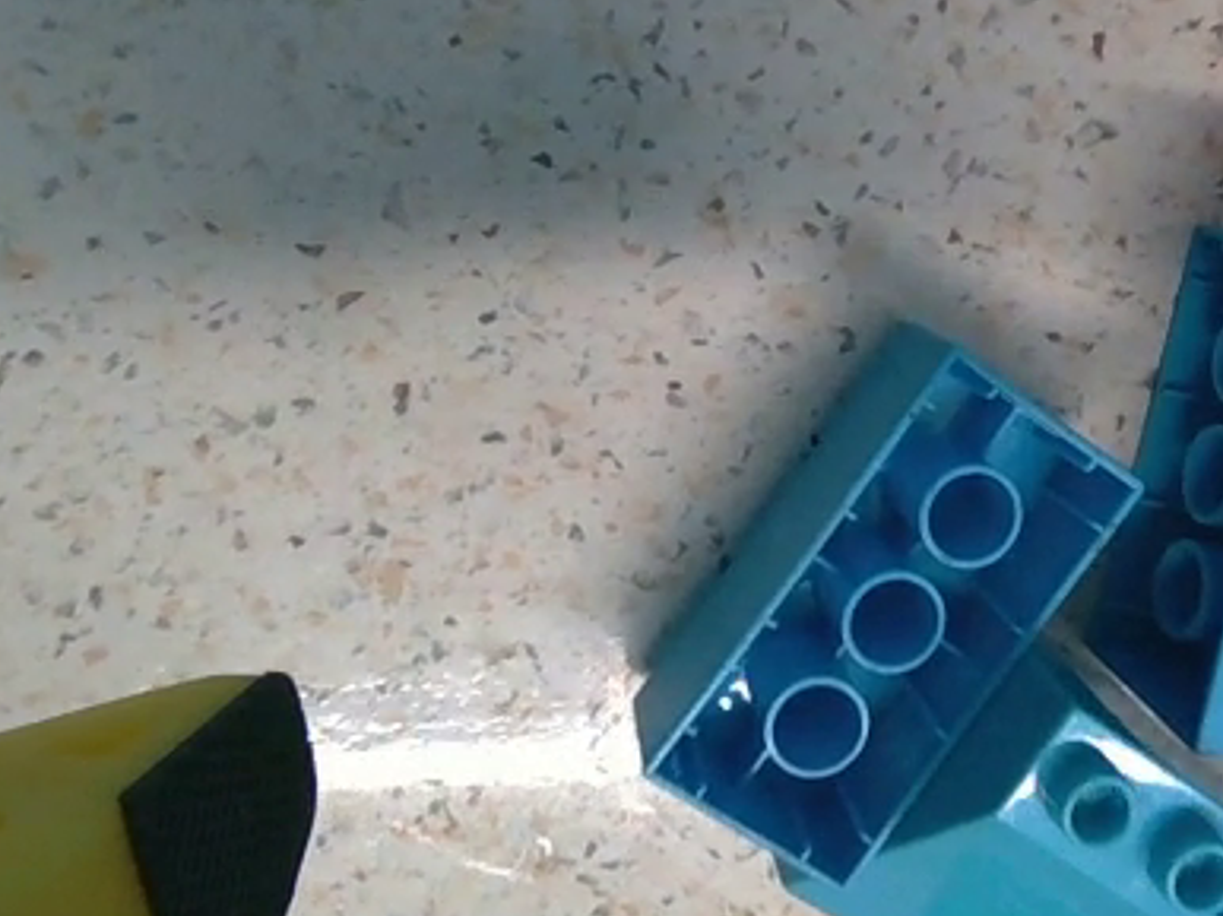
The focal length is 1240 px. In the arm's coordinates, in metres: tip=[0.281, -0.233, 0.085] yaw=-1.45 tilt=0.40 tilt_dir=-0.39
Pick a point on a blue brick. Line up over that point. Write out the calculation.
Blue brick: pixel (891, 584)
Where the gripper would land: (668, 478)
Gap right in the picture ~ 0.027 m
Gap up in the picture ~ -0.010 m
Picture right, in the arm's axes = (cos(yaw), sin(yaw)) = (cos(-1.45), sin(-1.45)) = (0.121, -0.993)
Picture up, in the arm's axes = (-sin(yaw), cos(yaw)) = (0.993, 0.121)
Move = gap right * picture right + gap up * picture up = 0.027 * (0.121, -0.993) + (-0.010) * (0.993, 0.121) = (-0.007, -0.028) m
New position = tip + move = (0.281, -0.233) + (-0.007, -0.028) = (0.274, -0.261) m
Length of the move = sqrt((-0.007)**2 + (-0.028)**2) = 0.029 m
Lined up to begin with (within 0.02 m)? 0.029 >= 0.02, so no
